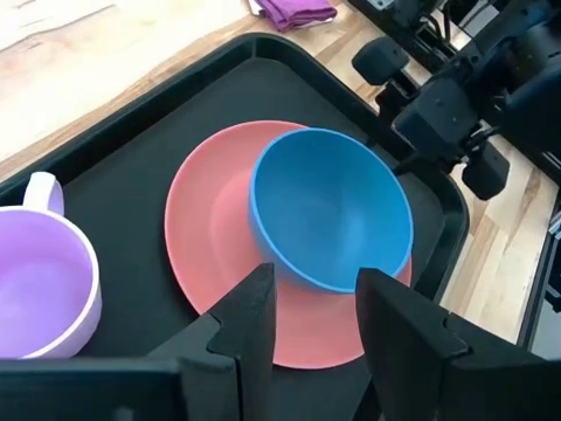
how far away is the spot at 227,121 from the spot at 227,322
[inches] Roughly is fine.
It's about 14 in.
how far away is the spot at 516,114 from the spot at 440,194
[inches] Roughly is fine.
It's about 9 in.
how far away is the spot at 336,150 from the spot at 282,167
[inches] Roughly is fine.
It's about 2 in.
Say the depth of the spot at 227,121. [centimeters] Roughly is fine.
41 cm, roughly.
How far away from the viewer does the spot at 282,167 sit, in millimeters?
340 mm.
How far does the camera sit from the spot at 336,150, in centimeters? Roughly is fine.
34 cm, roughly.
